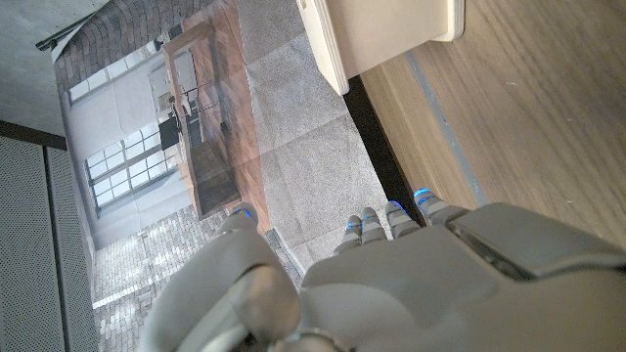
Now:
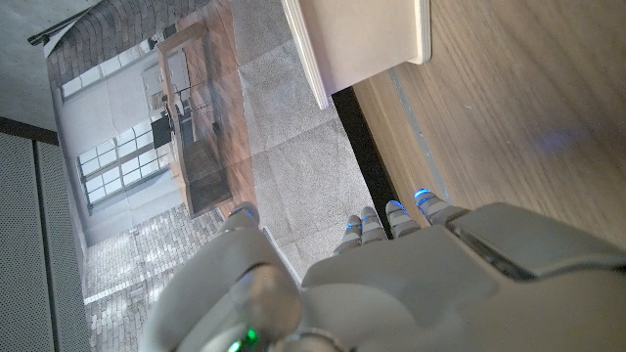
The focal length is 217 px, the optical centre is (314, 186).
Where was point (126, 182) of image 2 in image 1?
[134, 184]
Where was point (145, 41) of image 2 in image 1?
[151, 42]
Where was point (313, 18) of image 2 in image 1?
out of view
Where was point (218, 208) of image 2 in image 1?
[227, 209]
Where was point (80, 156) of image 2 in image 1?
[88, 160]
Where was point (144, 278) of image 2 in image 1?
[152, 281]
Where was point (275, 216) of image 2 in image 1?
[284, 216]
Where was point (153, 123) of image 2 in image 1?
[160, 125]
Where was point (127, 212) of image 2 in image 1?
[135, 215]
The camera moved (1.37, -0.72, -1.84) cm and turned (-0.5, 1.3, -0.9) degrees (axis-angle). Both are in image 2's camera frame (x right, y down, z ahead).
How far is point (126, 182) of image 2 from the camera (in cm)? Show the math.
Match in image 1: (134, 184)
Lens distortion: small
With the camera's turn undone = (134, 184) rotated by (0.5, -1.3, 0.9) degrees = (126, 179)
Shift in y = 179 - 182 = -3 px, too small to triangulate
Depth ≈ 60.1 cm
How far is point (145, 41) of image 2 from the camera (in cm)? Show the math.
Match in image 1: (151, 42)
Lens distortion: small, but non-square pixels can throw off triangulation
Depth ≈ 66.1 cm
